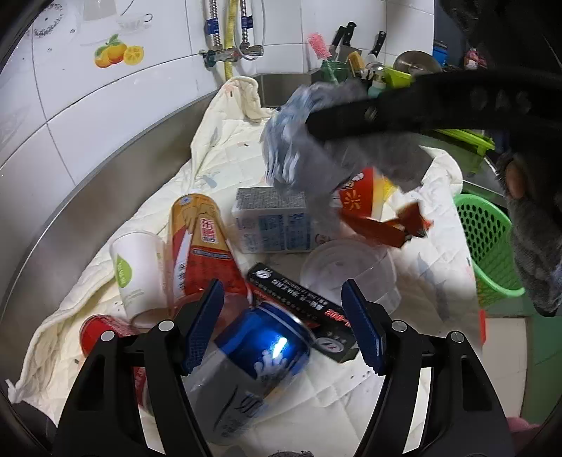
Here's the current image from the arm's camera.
dist the black flat box at pixel <302, 302> to the white paper cup at pixel <135, 267> (metres) = 0.150
the white paper cup at pixel <135, 267> or the blue can at pixel <267, 346> nearer camera = blue can
camera-to-white carton at pixel <272, 220> distance (metres) = 0.206
the spot at <191, 199> depth (from camera) (metres) = 0.221
the spot at <291, 82> depth from viewpoint (metres) = 0.579
range to the black flat box at pixel <302, 302> (metres) = 0.158
